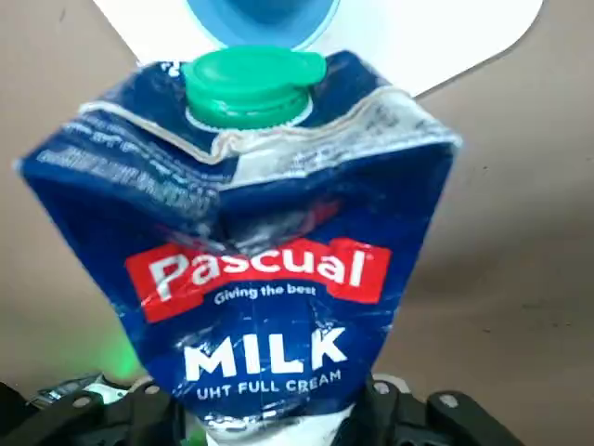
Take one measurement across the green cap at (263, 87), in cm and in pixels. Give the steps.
Actual size ≈ 3.0 cm
Opposite edges: (185, 87), (311, 87)
Size in pixels = 311 − 185 = 126 px
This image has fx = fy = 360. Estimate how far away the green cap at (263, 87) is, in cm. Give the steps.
Distance from the camera = focal length × actual size ÷ size in pixels = 360 × 3.0 ÷ 126 = 8.6 cm
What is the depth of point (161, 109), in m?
0.08
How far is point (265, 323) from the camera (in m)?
0.08
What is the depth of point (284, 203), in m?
0.07
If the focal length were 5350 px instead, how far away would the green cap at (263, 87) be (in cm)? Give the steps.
Distance from the camera = focal length × actual size ÷ size in pixels = 5350 × 3.0 ÷ 126 = 127.4 cm
